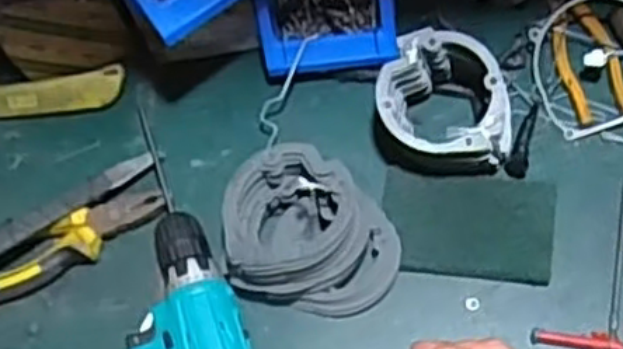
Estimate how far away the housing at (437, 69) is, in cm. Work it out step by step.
Edges: (443, 29), (443, 170)
Physical size ≈ 11.6 cm
Size in the image = 170 − 29 = 141 px
Focal length ≈ 880 px
Depth = focal length × physical size / size in the image = 880 × 11.6 / 141 = 72.4 cm
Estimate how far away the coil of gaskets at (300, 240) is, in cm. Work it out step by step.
Edges: (222, 237), (399, 237)
Physical size ≈ 14.2 cm
Size in the image = 399 − 222 = 177 px
Depth = focal length × physical size / size in the image = 880 × 14.2 / 177 = 70.6 cm
